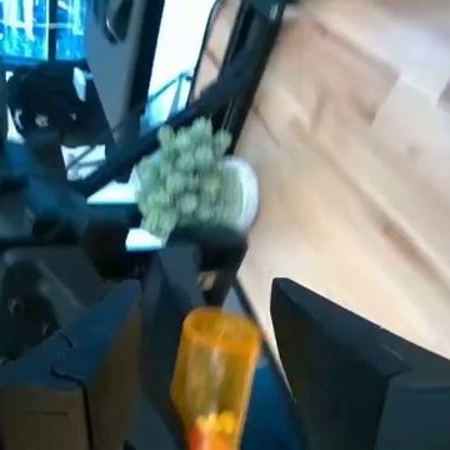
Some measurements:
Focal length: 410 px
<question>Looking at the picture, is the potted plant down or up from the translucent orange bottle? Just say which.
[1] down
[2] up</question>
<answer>2</answer>
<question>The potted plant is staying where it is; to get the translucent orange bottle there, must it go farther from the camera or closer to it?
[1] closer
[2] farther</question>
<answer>2</answer>
